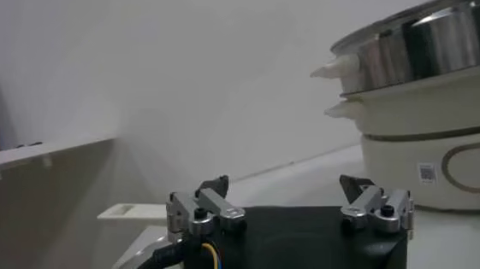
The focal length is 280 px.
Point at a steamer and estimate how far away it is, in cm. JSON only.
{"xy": [447, 41], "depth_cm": 27.0}
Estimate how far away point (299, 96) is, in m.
0.730
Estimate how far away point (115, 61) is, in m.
0.699
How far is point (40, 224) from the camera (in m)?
0.705
